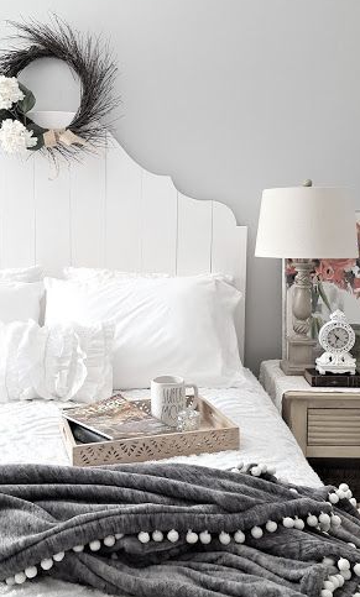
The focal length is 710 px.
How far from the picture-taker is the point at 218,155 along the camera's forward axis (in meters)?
2.86

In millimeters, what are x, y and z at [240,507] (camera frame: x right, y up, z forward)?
(107, -371, 1254)

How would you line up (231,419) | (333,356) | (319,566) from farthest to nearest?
(333,356)
(231,419)
(319,566)

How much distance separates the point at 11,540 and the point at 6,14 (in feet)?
7.35

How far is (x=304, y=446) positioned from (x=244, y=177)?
1099 mm

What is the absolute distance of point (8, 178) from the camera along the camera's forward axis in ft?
9.15

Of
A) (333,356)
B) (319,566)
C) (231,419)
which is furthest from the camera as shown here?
(333,356)

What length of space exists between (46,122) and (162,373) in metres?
1.10

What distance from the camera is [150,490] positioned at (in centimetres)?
131

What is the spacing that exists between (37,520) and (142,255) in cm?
172

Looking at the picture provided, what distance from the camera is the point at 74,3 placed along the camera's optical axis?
2.78 meters

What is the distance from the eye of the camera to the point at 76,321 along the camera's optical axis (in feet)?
7.90

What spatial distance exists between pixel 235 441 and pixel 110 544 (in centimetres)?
67

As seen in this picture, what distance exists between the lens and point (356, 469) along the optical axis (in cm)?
273

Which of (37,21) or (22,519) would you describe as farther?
(37,21)

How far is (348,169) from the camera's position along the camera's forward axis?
2.89 m

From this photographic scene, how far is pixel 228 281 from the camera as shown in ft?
9.20

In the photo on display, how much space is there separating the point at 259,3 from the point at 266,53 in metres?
0.19

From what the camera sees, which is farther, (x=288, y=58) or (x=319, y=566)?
(x=288, y=58)

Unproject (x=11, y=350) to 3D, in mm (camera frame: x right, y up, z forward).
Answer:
(-535, -165, 2243)

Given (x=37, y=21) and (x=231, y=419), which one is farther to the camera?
(x=37, y=21)

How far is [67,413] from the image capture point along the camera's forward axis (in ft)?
6.11

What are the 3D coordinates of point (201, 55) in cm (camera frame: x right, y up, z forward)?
(8, 96, 282)
